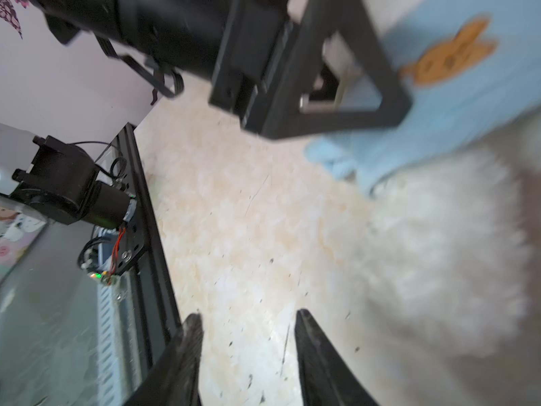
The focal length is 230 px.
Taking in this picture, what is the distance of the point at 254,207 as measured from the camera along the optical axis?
0.838 ft

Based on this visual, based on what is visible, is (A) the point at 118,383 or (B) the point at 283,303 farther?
(A) the point at 118,383

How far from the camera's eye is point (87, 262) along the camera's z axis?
361 mm

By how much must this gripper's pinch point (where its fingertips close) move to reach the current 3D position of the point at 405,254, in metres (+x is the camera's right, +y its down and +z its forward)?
(0.079, -0.022, 0.029)

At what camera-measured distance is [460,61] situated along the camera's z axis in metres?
0.12

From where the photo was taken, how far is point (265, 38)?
9.4 cm

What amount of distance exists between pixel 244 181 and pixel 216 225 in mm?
61

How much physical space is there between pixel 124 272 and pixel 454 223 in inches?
14.41

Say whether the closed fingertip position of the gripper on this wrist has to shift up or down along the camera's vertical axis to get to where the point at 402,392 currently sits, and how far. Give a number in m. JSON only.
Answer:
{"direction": "down", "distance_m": 0.059}

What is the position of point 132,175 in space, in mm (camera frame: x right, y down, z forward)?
(-266, -50, 409)

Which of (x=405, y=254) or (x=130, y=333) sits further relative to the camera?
(x=130, y=333)

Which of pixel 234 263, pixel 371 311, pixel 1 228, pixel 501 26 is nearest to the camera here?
pixel 501 26

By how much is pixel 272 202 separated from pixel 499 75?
0.18 meters

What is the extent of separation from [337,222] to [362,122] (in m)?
0.10

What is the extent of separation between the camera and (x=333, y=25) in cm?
9.0

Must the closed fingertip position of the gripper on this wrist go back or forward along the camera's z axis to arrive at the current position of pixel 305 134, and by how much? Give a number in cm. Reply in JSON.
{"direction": "forward", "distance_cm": 1.8}

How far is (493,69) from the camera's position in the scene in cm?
11.2

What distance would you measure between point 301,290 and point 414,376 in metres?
0.08

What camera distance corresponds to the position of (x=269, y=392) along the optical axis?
181 millimetres

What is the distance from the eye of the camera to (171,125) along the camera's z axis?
43.2 cm

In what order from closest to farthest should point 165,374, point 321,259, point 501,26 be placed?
point 165,374
point 501,26
point 321,259

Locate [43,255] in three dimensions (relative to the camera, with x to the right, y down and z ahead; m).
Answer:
(-0.530, 0.115, 0.484)

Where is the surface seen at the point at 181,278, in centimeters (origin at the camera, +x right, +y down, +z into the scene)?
(-10.7, 8.4, 26.6)

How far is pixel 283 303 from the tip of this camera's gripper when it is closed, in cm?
11.2

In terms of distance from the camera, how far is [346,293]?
0.600 feet

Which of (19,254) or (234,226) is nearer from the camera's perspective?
(234,226)

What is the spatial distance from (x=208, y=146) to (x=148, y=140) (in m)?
0.20
